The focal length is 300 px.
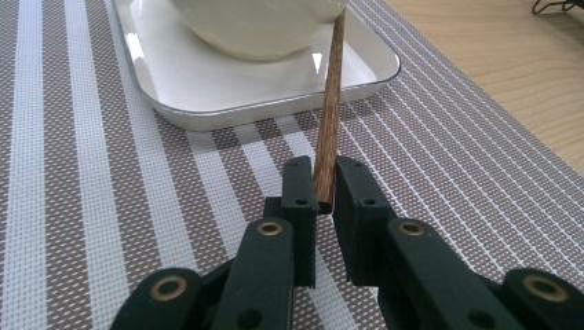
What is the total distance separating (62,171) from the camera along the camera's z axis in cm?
12.3

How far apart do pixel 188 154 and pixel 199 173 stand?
0.01m

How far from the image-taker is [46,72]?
0.15 meters

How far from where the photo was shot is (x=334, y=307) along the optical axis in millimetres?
114

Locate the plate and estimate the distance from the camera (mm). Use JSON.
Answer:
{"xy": [208, 92], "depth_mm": 163}

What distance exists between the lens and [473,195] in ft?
0.52

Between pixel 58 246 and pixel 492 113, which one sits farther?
pixel 492 113

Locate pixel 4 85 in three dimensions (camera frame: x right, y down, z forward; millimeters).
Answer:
(-138, -38, 143)

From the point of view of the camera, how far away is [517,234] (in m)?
0.15

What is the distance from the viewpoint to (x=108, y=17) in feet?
0.63

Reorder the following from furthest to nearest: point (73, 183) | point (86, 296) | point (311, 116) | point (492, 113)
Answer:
point (492, 113), point (311, 116), point (73, 183), point (86, 296)

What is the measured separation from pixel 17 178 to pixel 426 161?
19.1cm

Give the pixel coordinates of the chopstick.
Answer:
(328, 116)

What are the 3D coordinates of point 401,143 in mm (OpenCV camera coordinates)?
(63, -12, 172)

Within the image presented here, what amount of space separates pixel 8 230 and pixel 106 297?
0.148 feet

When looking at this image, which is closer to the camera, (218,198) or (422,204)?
(218,198)

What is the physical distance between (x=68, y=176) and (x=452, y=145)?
7.82 inches

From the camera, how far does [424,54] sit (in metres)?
0.24

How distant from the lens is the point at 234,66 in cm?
18.0
